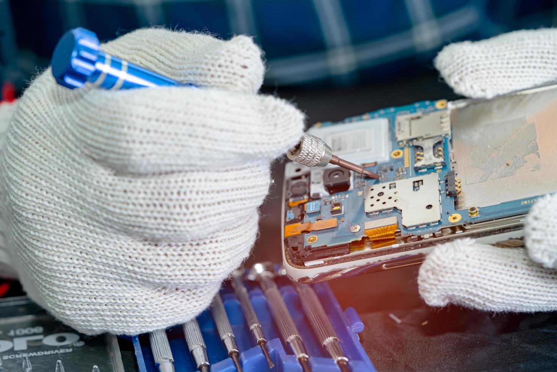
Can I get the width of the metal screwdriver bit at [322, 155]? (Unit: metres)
0.008 m
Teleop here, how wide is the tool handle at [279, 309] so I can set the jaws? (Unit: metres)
0.006 m
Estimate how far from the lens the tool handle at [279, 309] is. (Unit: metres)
0.293 m
